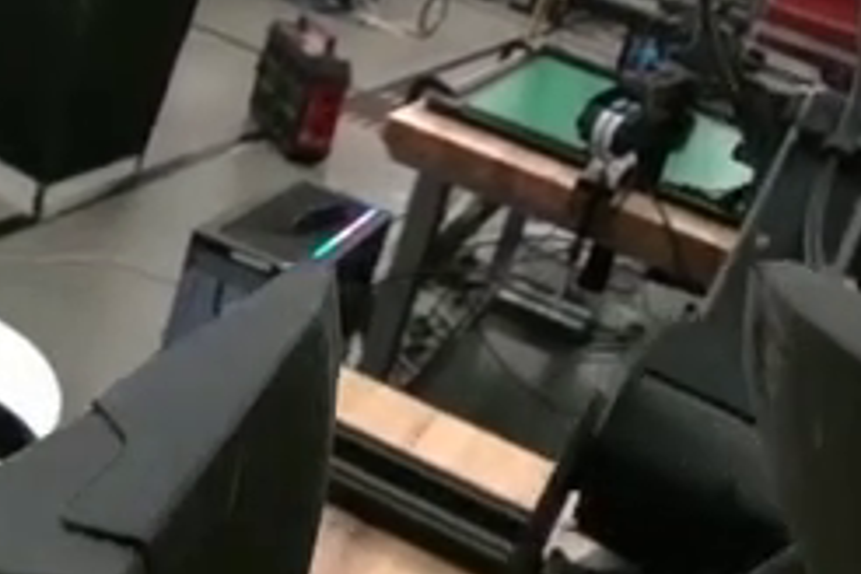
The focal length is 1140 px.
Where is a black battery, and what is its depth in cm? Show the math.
Pixel: (302, 78)
Endpoints: (280, 149), (317, 25)
Size in pixels = sqrt((317 - 280)^2 + (149 - 25)^2) = 129 px
Real size: about 48.7 cm
Depth = focal length * real size / size in pixels = 1140 * 48.7 / 129 = 430.4 cm
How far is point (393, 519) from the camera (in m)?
0.78
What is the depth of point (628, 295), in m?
3.12
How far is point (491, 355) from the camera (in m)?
2.56
